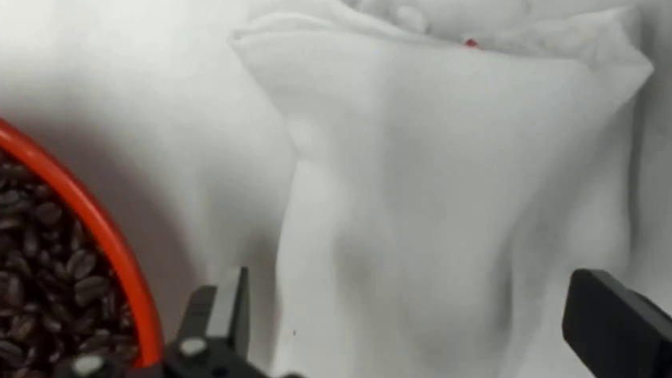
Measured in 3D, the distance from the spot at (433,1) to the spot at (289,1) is 4.7 centimetres.
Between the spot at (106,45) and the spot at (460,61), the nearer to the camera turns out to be the spot at (460,61).
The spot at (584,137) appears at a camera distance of 17.8 centimetres.
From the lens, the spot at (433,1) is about 19.8 centimetres away.
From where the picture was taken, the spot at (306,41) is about 17.8 centimetres away.
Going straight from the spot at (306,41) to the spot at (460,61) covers 4.5 centimetres.
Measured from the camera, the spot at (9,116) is 21.6 centimetres away.
